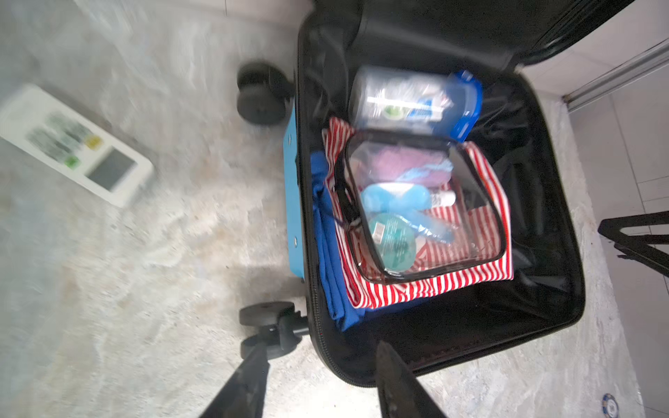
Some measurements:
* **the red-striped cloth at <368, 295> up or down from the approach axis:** Down.
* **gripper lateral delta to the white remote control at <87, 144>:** 231 millimetres to the left.
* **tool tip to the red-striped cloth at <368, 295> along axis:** 109 millimetres.
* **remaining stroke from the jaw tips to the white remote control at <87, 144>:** 178 millimetres.
